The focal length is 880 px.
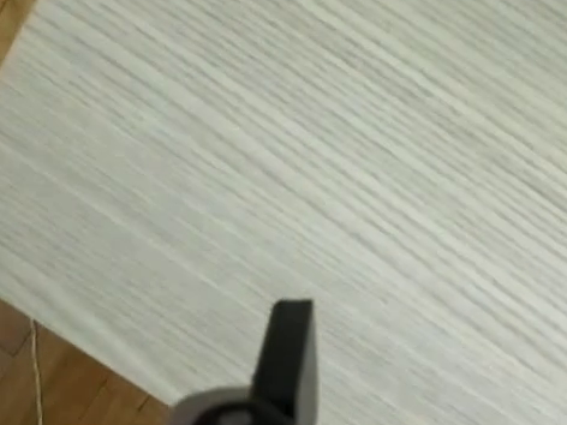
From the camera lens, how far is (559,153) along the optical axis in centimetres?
29.7

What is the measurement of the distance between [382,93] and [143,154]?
8.9cm

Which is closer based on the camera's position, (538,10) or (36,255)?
(538,10)

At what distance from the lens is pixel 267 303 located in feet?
1.08

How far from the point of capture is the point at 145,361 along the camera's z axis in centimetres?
34.3

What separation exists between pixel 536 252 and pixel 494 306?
25 millimetres

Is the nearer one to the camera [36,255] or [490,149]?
[490,149]

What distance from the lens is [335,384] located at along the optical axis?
330mm

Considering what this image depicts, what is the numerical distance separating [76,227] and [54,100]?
0.154ft

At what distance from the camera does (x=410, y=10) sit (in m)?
0.30

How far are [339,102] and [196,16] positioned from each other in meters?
0.06

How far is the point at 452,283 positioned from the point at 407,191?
0.04 meters

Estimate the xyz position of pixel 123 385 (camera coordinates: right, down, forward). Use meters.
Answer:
(-0.201, 0.221, 1.144)

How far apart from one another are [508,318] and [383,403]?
0.06 meters

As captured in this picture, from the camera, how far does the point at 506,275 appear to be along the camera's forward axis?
30.9cm

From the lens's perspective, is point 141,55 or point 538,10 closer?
point 538,10

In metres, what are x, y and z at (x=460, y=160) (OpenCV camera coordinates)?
(0.062, -0.018, 0.304)

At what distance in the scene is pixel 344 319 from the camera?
12.76 inches

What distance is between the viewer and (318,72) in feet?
1.01

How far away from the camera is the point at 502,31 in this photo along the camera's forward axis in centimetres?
29.2

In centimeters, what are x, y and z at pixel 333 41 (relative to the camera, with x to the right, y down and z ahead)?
(1.8, -5.9, 30.4)
